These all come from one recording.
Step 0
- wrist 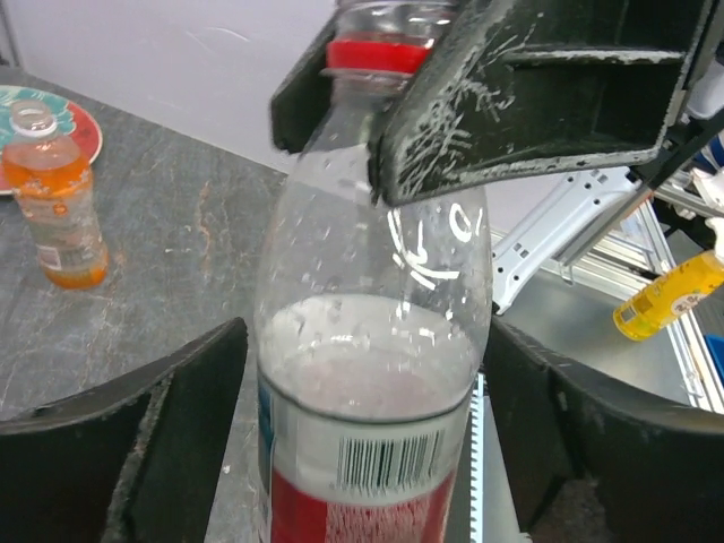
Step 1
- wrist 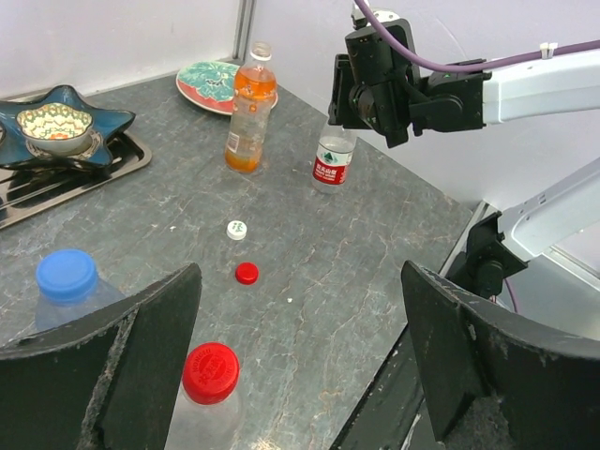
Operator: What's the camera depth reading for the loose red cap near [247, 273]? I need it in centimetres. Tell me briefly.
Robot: The depth is 51.3 centimeters.
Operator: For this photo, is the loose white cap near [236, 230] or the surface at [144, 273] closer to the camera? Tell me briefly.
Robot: The surface at [144, 273].
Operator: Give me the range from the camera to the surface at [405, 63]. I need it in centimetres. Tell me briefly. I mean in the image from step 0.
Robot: Estimated at 8.8 centimeters.
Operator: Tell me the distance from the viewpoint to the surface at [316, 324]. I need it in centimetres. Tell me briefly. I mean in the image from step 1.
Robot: The camera is 50.1 centimeters from the surface at [316, 324].
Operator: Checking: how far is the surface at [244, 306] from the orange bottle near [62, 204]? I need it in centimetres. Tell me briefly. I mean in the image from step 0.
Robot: ~22.8 centimeters
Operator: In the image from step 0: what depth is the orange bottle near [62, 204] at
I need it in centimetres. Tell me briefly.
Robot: The camera is 39.9 centimeters from the orange bottle near [62, 204].
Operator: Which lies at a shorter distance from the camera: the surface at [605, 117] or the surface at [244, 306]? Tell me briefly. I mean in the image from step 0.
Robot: That's the surface at [605, 117].
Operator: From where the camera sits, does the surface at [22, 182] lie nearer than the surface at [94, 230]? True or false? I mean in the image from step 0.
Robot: true
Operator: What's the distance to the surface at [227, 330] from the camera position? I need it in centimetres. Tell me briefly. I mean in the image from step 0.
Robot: It's roughly 13.2 centimeters from the lens.
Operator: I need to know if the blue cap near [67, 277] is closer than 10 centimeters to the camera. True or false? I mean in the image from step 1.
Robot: false
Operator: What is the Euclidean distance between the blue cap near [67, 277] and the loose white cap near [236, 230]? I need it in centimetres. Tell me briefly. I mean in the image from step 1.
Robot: roughly 34.0 centimeters
